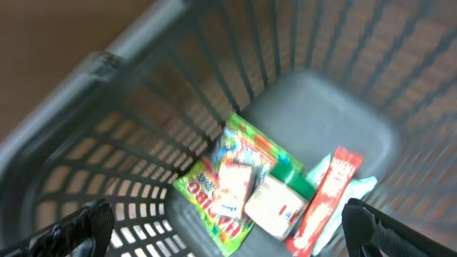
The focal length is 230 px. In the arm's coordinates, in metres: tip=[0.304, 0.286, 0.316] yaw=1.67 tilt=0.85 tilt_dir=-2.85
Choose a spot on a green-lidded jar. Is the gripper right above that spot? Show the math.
Green-lidded jar: pixel (276, 204)
Where the gripper would land: (265, 217)
Gap right in the image ≈ 0.015 m
Gap up in the image ≈ 0.015 m
Image right, in the arm's axes = (cos(yaw), sin(yaw)) = (cos(1.67), sin(1.67)) = (-0.099, 0.995)
Image up, in the arm's axes = (-sin(yaw), cos(yaw)) = (-0.995, -0.099)
Move = gap right * image right + gap up * image up = 0.015 * (-0.099, 0.995) + 0.015 * (-0.995, -0.099) = (-0.016, 0.013) m
Target = tip + move = (0.304, 0.286) + (-0.016, 0.013) = (0.288, 0.299) m
Distance to move = sqrt((-0.016)^2 + 0.013^2) = 0.021 m
Lined up (within 0.02 m)? 0.021 >= 0.02, so no
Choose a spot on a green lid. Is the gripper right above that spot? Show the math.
Green lid: pixel (283, 171)
Where the gripper would land: (265, 217)
Gap right in the image ≈ 0.026 m
Gap up in the image ≈ 0.058 m
Image right, in the arm's axes = (cos(yaw), sin(yaw)) = (cos(1.67), sin(1.67)) = (-0.099, 0.995)
Image up, in the arm's axes = (-sin(yaw), cos(yaw)) = (-0.995, -0.099)
Move = gap right * image right + gap up * image up = 0.026 * (-0.099, 0.995) + 0.058 * (-0.995, -0.099) = (-0.060, 0.020) m
Target = tip + move = (0.304, 0.286) + (-0.060, 0.020) = (0.244, 0.306) m
Distance to move = sqrt((-0.060)^2 + 0.020^2) = 0.063 m
Lined up (within 0.02 m)? 0.063 >= 0.02, so no
